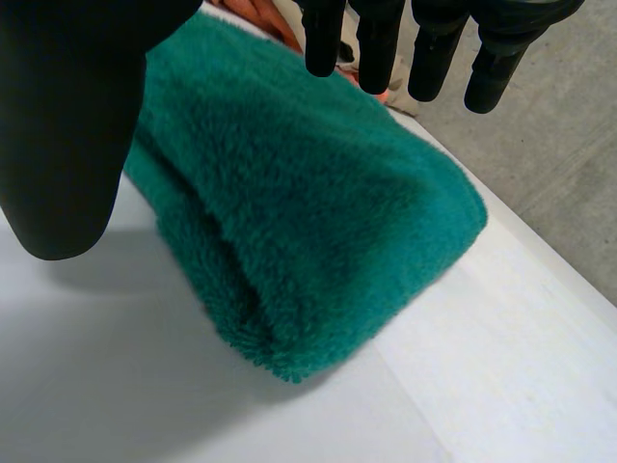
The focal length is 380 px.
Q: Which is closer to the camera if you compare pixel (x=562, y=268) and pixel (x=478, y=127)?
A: pixel (x=562, y=268)
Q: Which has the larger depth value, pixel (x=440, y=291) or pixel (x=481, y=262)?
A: pixel (x=481, y=262)
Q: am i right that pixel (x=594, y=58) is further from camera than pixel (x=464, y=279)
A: yes
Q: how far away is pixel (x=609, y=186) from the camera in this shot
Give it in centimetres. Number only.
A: 53.2
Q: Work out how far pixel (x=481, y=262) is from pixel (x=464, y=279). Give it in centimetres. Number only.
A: 6.0
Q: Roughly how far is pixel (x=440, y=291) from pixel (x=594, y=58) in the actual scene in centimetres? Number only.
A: 54.3
